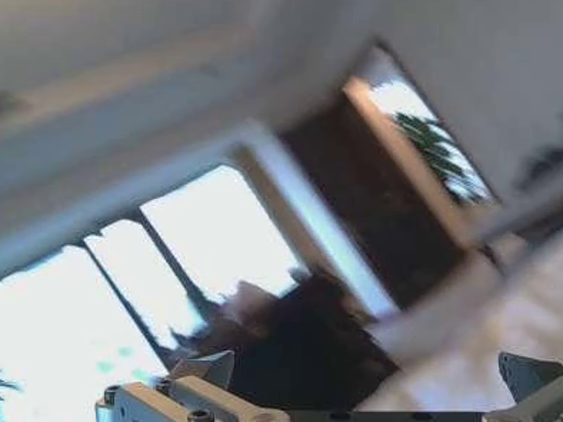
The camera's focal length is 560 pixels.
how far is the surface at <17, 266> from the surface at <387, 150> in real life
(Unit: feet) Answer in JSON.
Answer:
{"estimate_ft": 10.4}
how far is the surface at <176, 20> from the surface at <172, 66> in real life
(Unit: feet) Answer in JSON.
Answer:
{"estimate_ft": 0.9}
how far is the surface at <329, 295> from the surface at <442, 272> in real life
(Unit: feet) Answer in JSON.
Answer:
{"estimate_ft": 6.6}
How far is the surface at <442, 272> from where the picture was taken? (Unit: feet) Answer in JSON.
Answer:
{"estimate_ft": 16.1}
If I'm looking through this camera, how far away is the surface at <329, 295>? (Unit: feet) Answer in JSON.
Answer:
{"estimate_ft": 10.7}
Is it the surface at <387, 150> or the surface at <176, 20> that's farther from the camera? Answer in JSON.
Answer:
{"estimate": "surface at <387, 150>"}
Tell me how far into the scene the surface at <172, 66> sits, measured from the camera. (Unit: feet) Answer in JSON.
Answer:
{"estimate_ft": 12.3}
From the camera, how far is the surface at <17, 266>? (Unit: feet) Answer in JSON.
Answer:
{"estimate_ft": 13.2}
